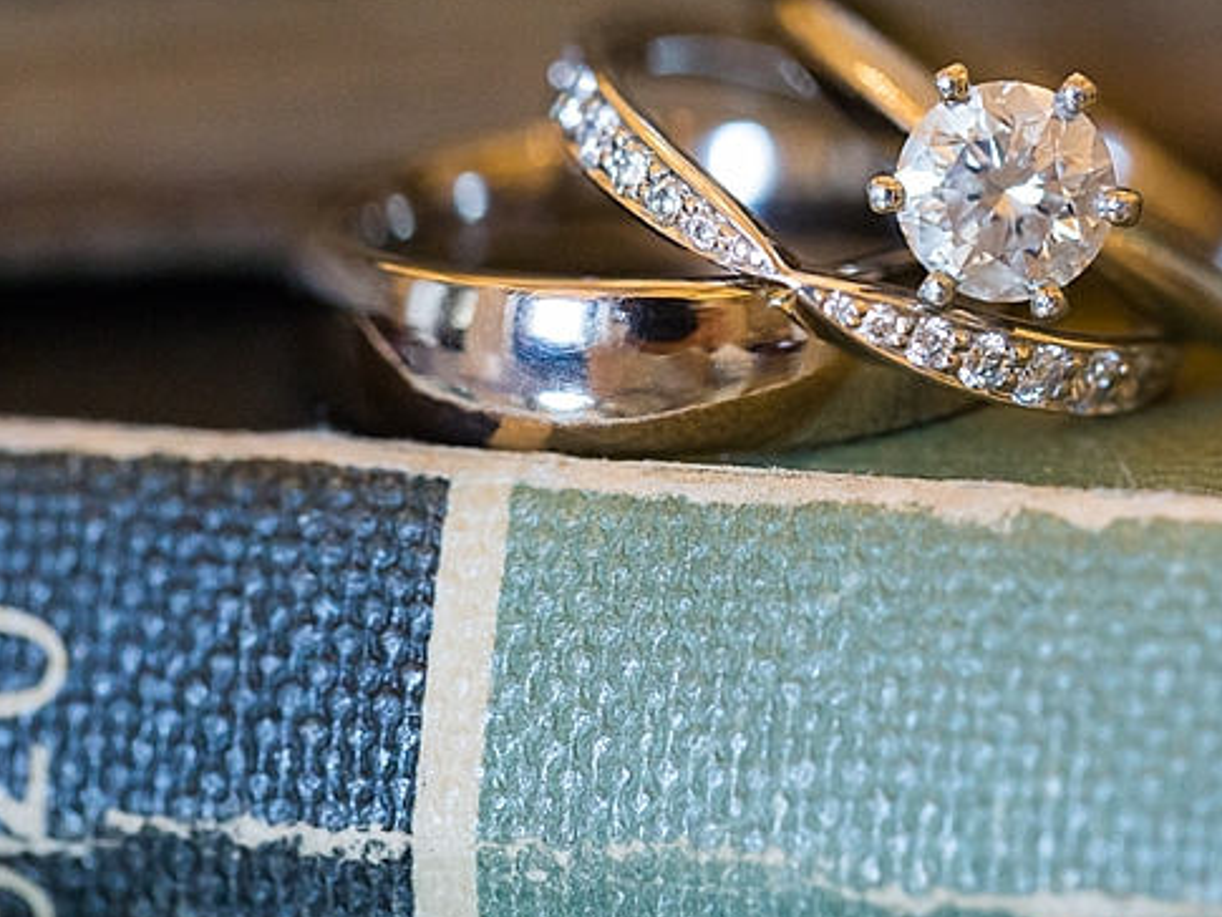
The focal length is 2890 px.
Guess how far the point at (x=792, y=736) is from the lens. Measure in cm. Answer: 7.5
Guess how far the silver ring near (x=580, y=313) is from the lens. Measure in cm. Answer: 8.3
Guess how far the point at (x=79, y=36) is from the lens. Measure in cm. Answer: 11.1
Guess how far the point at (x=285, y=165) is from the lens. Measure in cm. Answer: 11.3
